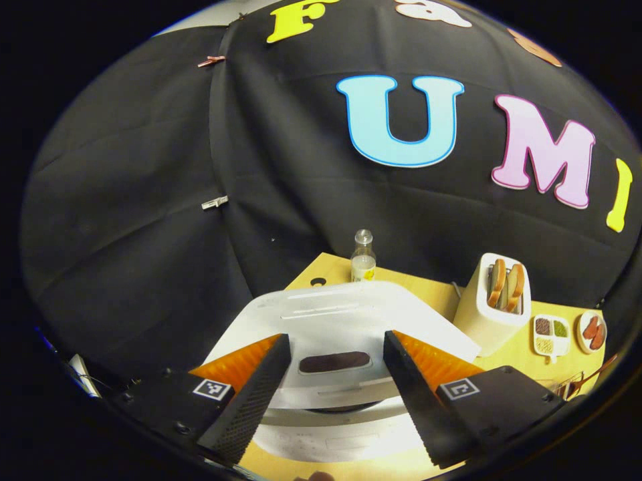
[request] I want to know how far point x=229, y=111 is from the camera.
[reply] It's 57.4 cm away.
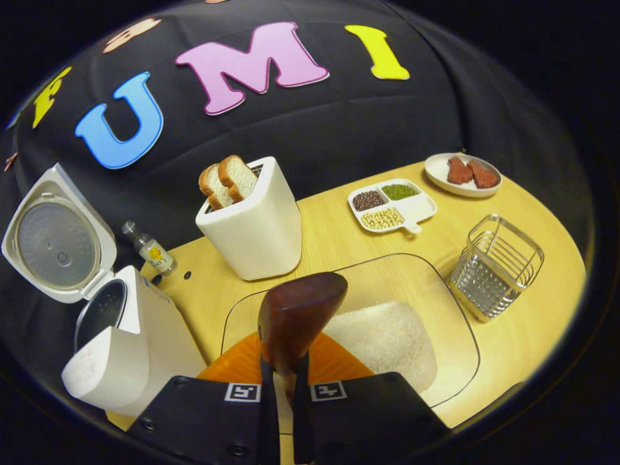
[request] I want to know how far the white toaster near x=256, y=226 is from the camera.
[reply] It's 26.7 cm away.
